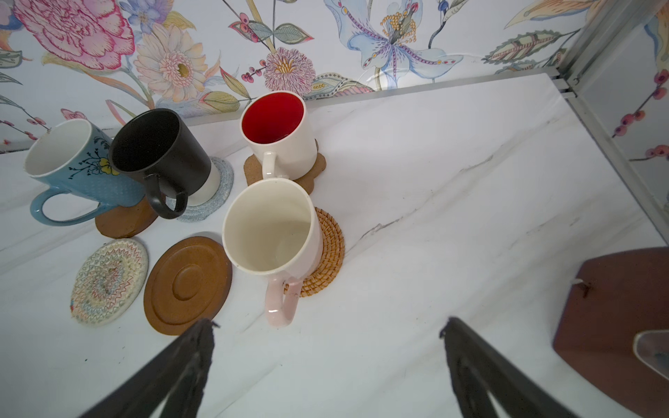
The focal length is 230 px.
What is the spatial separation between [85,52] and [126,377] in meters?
0.450

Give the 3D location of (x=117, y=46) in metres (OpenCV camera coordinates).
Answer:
(-0.329, -0.225, 0.366)

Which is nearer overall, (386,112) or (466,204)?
(466,204)

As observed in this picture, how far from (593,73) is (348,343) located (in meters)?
0.511

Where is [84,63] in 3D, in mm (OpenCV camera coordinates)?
(-402, -211, 386)

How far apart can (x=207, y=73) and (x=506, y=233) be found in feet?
1.633

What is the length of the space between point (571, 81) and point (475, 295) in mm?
384

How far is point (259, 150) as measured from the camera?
0.894 feet

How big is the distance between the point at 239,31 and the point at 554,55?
510mm

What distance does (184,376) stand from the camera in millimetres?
80

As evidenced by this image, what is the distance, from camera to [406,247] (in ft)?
0.915

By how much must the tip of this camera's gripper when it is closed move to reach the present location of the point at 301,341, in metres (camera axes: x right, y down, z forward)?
(-0.028, 0.091, 0.156)

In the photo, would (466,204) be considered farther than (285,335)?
Yes

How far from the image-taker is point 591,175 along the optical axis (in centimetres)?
28.4

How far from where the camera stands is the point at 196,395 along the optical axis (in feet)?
0.278

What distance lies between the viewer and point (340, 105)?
0.398 m

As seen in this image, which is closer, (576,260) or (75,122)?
(576,260)

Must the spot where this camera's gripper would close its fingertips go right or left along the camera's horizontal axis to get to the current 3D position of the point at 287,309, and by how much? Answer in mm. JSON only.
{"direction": "left", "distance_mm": 33}

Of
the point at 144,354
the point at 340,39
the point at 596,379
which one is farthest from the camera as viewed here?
the point at 340,39

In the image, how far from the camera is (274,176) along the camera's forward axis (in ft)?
0.891

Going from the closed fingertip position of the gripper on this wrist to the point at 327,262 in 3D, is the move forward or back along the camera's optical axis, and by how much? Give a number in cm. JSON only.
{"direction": "forward", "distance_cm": 18.4}

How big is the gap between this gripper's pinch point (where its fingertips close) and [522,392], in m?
0.061

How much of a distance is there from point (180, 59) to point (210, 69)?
46mm

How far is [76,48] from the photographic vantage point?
367 millimetres

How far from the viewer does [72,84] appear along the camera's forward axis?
0.416 m

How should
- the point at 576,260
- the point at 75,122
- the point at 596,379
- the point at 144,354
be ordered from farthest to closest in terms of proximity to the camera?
the point at 75,122 > the point at 144,354 > the point at 576,260 > the point at 596,379

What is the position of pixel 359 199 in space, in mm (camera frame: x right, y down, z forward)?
(44, -1, 315)
